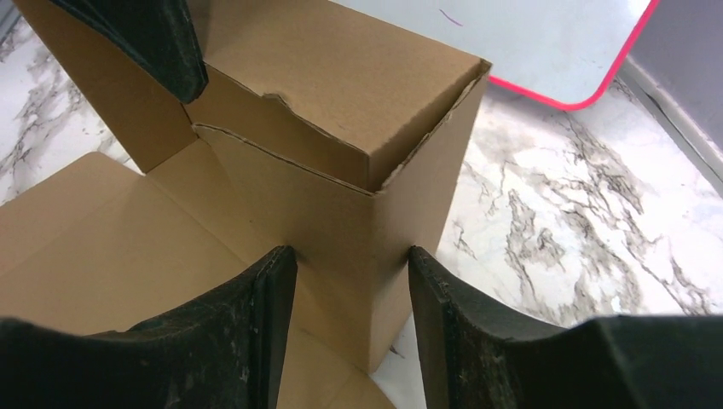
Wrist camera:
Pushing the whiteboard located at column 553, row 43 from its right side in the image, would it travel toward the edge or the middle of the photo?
the middle
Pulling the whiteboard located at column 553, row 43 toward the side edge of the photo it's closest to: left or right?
right
